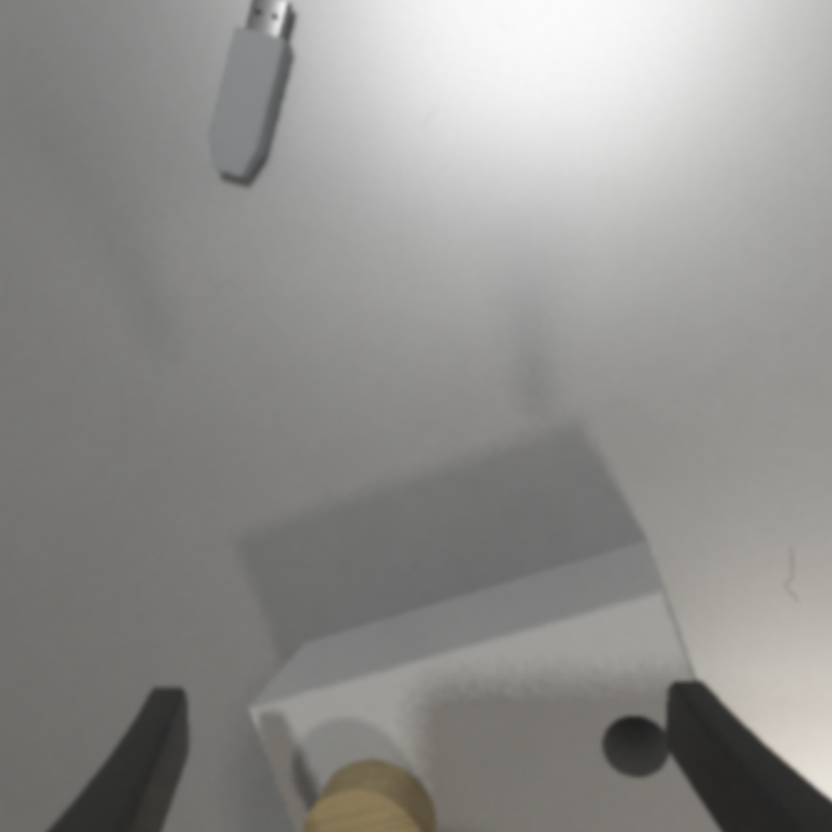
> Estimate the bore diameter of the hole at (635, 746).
1.1 centimetres.
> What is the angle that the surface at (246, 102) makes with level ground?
0 deg.
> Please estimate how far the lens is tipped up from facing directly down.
11 deg.
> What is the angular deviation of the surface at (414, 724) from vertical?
90 deg.
